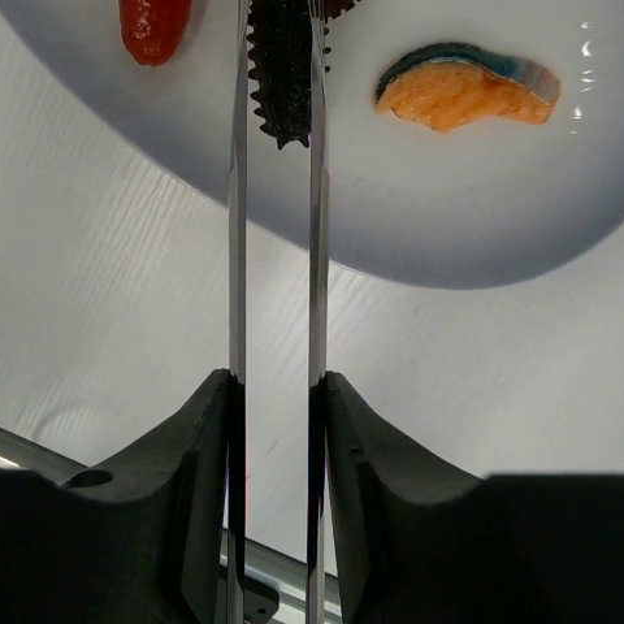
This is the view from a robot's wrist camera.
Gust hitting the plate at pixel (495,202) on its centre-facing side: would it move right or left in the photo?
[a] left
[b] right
b
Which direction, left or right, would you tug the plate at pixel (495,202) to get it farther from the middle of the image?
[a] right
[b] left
a
